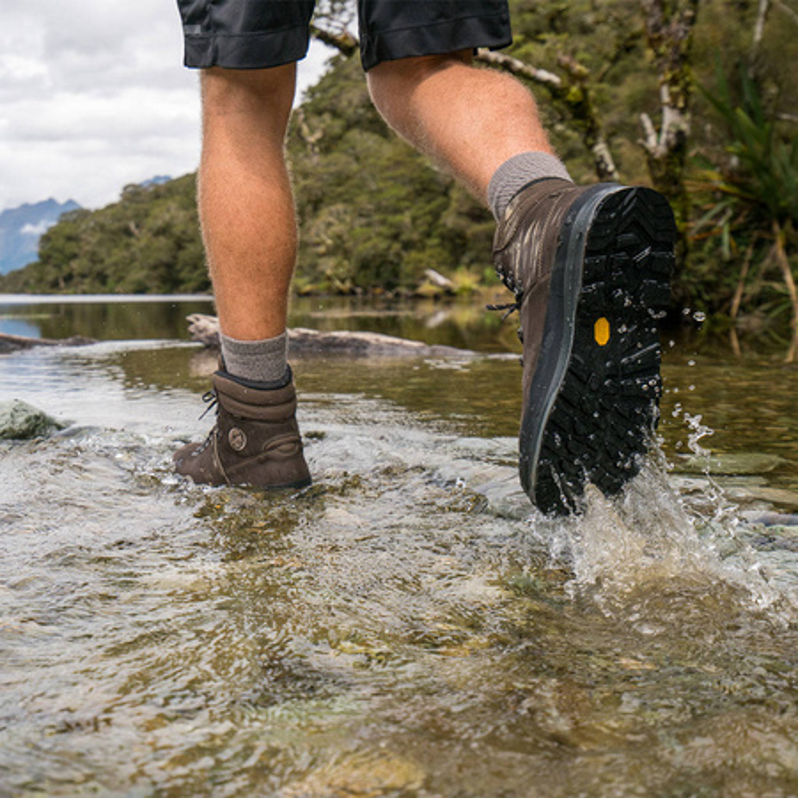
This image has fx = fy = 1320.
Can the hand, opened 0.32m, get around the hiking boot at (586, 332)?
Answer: Yes.
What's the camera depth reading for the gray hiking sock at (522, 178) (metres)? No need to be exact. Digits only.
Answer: 1.3
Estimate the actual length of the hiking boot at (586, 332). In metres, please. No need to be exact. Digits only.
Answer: 0.3
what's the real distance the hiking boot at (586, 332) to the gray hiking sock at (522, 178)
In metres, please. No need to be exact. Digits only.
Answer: 0.2
